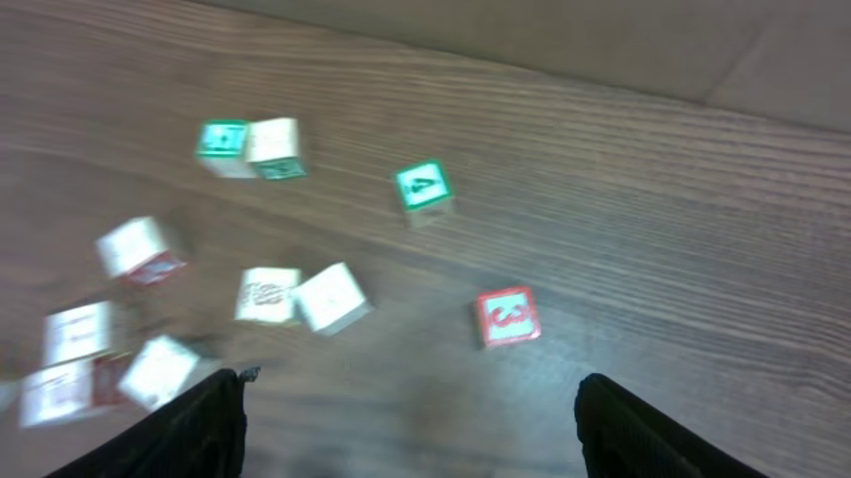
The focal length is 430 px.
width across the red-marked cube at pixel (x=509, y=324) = 1.3 inches
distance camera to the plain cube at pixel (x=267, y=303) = 10.0 inches
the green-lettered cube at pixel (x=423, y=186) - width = 1.2 inches
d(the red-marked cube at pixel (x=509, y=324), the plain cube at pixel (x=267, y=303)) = 5.5 inches
